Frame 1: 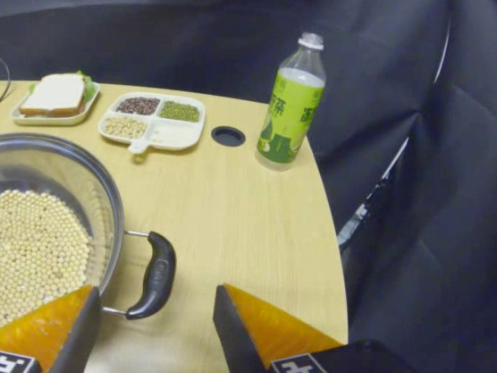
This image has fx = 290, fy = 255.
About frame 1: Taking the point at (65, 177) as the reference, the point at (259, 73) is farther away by 38.5 centimetres.
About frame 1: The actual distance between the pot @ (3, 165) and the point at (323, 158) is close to 79.1 centimetres.
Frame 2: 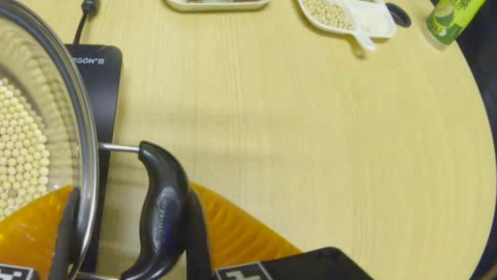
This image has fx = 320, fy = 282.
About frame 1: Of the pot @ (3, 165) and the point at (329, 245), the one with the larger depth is the point at (329, 245).
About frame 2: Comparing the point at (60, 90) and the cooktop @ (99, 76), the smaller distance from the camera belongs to the point at (60, 90).
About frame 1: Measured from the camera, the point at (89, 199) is 25.8 centimetres away.
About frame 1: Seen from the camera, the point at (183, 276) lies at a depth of 27.3 centimetres.
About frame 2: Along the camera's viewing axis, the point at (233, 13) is 36.5 centimetres out.
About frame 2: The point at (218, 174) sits 28.3 centimetres from the camera.
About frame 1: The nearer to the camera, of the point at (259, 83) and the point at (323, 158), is the point at (259, 83).
